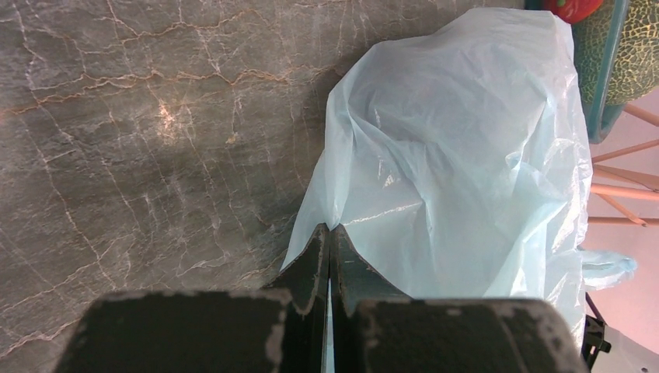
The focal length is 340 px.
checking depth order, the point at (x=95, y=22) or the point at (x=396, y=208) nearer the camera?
The point at (x=95, y=22)
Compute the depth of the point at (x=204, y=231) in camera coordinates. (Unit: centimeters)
~16.6 centimetres
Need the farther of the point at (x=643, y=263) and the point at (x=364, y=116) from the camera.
The point at (x=643, y=263)
